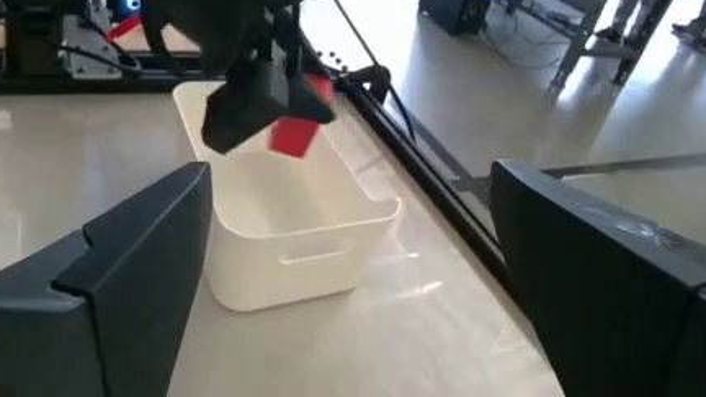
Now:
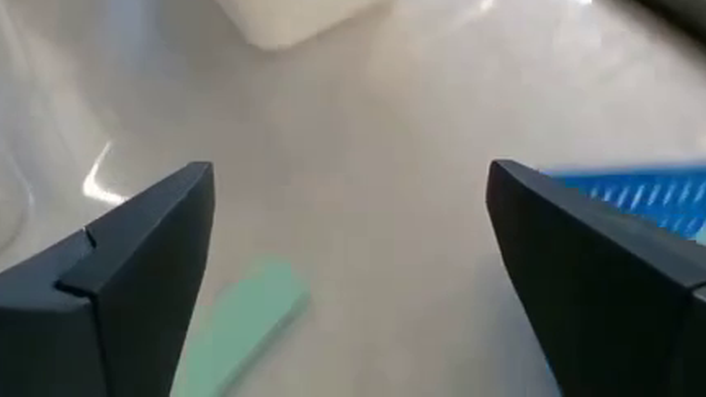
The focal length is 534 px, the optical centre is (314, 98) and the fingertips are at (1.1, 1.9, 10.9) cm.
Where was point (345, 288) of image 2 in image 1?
out of view
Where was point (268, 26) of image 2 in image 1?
[236, 286]
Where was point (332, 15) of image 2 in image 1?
[296, 292]
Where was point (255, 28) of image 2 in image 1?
[223, 285]
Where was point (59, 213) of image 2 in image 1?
out of view
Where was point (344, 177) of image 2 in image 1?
out of view
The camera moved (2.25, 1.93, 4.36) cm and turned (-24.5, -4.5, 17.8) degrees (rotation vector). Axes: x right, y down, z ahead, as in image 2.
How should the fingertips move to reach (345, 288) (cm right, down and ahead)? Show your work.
Same point in image 1: out of view, so can't triangulate
Depth ≈ 26.8 cm
Right of the camera = (x - centre x) * depth / focal length = (345 - 314) * 26.8 / 534 = 1.6 cm
Down from the camera = (y - centre y) * depth / focal length = (288 - 98) * 26.8 / 534 = 9.5 cm
From the fingertips = (right, down, depth) - fingertips = (1.6, 9.5, 26.8) - (1.1, 1.9, 10.9) = (0.5, 7.6, 15.9) cm
Between the fingers? no
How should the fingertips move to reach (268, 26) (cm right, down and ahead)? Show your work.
Same point in image 1: (236, 286)
Lens distortion: small
Corrected for the turn = (236, 286) rotated by (24.5, 4.5, -17.8) degrees = (305, 61)
Parallax in x = 305 - 268 = 37 px
Pixels from centre = 305 - 314 = -9 px
Depth = (focal length * move right - pixels from centre * move ahead) / parallax = (534 * 2.25 - (-9) * 4.36) / 37 = (1201.5 - (-39.24)) / 37 = 1240.74 / 37 = 33.5 cm
Right of the camera = (x - centre x) * depth / focal length = (268 - 314) * 33.5 / 534 = -2.9 cm
Down from the camera = (y - centre y) * depth / focal length = (26 - 98) * 33.5 / 534 = -4.5 cm
From the fingertips = (right, down, depth) - fingertips = (-2.9, -4.5, 33.5) - (1.1, 1.9, 10.9) = (-4.0, -6.4, 22.6) cm
Between the fingers? no
